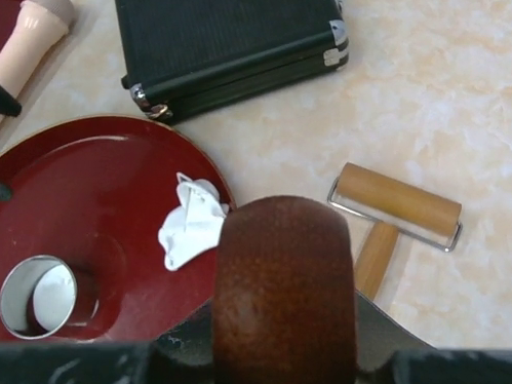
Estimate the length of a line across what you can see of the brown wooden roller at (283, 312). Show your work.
True span ≈ 2.3 cm
Edge pixels: (212, 315), (354, 310)
Span in pixels = √((354 - 212)² + (315 - 310)²) = 142 px
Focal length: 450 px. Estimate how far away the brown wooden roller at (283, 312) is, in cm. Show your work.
Depth = focal length × true span / span in pixels = 450 × 2.3 / 142 = 7.3 cm
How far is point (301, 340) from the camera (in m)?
0.068
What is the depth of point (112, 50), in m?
0.497
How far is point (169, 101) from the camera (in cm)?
40.9
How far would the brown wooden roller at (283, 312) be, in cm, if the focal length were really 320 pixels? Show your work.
Depth = focal length × true span / span in pixels = 320 × 2.3 / 142 = 5.2 cm
